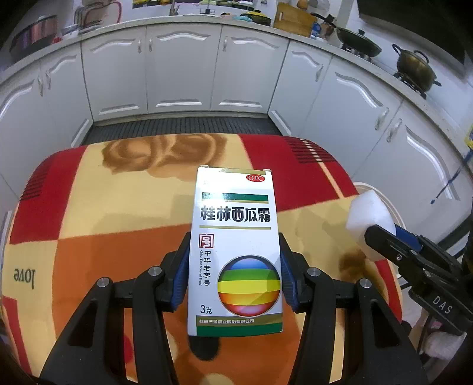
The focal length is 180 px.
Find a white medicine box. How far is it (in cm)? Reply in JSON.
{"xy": [236, 237], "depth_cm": 9.8}
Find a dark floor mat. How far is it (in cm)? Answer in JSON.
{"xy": [183, 124], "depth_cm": 117.4}
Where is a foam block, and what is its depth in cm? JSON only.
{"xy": [367, 219], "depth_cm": 12.2}
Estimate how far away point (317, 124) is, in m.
0.85
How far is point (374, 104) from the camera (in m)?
0.49
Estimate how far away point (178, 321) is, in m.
0.12
